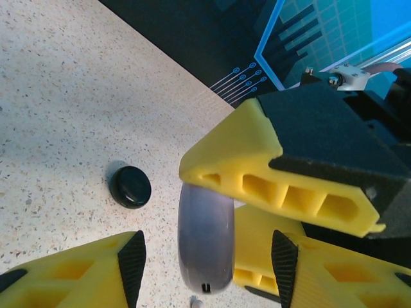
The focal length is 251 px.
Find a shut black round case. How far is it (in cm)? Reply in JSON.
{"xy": [130, 187], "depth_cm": 26.9}
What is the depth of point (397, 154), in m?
0.07
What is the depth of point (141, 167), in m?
0.32
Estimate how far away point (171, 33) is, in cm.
49.8
